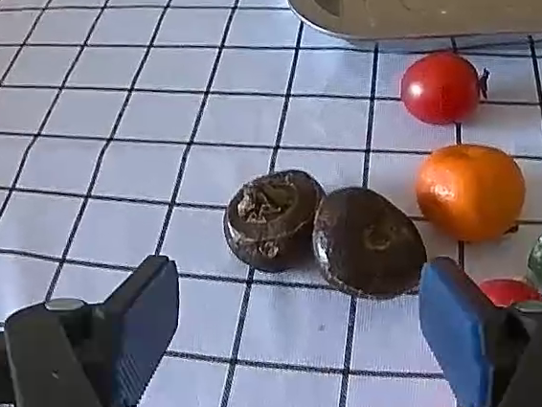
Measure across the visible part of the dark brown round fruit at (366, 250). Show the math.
Physical size ≈ 3.8 cm
Edges: (352, 293), (384, 197)
Size in the image = √((384 - 352)² + (293 - 197)²) = 101 px
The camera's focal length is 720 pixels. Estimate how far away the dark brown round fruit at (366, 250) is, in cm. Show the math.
Depth = focal length · physical size / size in the image = 720 · 3.8 / 101 = 27.1 cm
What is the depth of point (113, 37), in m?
0.398
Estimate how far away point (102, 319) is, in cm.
10.0
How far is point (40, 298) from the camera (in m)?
0.275
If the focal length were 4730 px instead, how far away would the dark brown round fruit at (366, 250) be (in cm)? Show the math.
Depth = focal length · physical size / size in the image = 4730 · 3.8 / 101 = 178.0 cm
